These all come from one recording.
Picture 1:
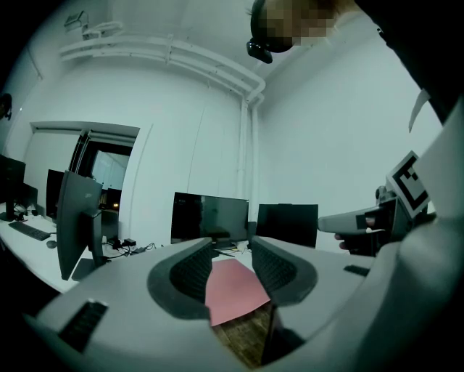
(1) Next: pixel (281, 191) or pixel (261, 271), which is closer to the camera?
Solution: pixel (261, 271)
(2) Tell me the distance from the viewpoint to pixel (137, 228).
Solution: 68.7 cm
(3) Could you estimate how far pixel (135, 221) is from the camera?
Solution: 68.7 cm
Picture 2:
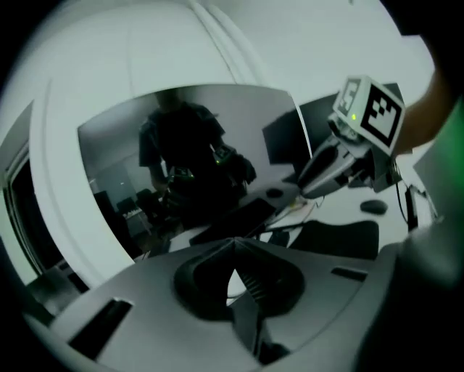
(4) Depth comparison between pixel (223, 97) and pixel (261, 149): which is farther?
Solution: pixel (261, 149)
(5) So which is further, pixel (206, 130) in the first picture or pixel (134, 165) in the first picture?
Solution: pixel (206, 130) in the first picture
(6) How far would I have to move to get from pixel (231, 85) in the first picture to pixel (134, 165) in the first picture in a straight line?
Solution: 161.3 cm
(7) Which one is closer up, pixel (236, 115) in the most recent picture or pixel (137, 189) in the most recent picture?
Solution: pixel (137, 189) in the most recent picture
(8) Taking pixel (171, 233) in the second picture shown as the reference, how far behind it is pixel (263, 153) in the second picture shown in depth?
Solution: 9.1 cm
